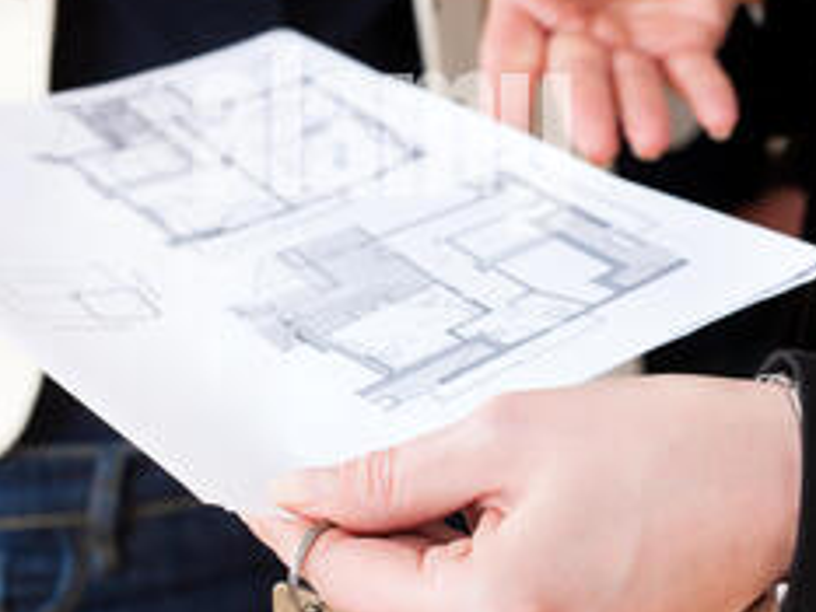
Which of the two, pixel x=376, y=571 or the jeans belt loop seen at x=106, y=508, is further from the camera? the jeans belt loop seen at x=106, y=508
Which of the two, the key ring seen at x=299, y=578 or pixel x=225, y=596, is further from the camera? pixel x=225, y=596
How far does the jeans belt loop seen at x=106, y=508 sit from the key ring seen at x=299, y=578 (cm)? about 21.8 cm
